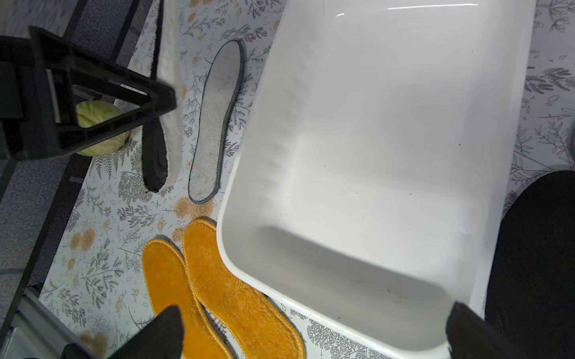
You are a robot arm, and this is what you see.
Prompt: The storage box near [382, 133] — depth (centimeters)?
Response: 29.5

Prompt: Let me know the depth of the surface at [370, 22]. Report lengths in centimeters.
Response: 32.7

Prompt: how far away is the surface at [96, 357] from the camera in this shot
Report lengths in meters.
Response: 0.456

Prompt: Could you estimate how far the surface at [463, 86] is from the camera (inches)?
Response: 10.4

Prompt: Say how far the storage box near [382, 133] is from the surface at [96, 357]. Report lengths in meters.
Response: 0.530

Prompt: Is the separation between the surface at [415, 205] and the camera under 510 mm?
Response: yep

